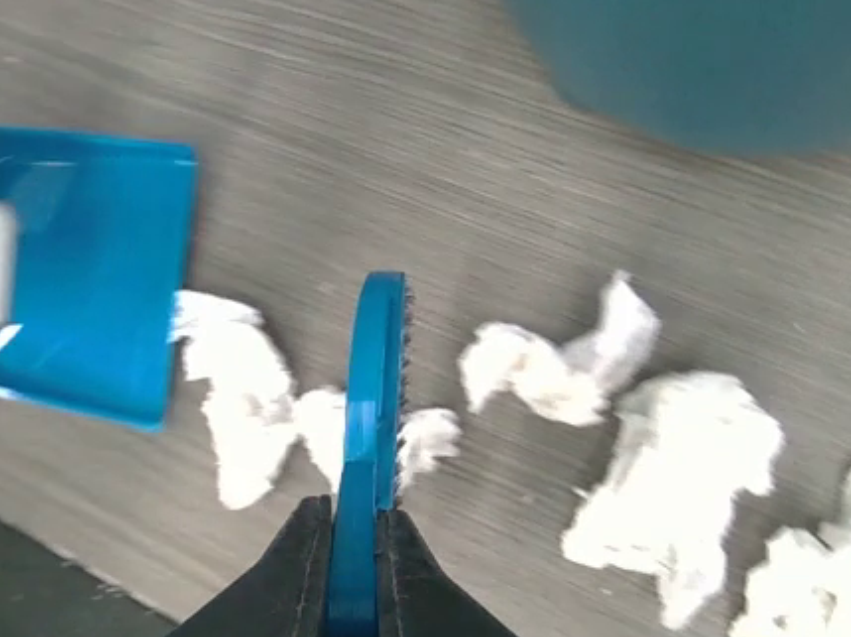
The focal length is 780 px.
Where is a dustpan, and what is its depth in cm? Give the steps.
Position in the image: (102, 205)
Edge pixels: (37, 402), (97, 135)
Apparent size = √((97 − 37)² + (402 − 135)²) = 274 px
Physical size ≈ 12.8 cm
Distance = focal length × physical size / apparent size = 780 × 12.8 / 274 = 36.4 cm
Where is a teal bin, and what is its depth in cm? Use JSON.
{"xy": [719, 54], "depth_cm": 28.9}
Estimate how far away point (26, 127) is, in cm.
38.4
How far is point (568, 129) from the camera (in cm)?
31.4
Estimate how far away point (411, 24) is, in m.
0.329
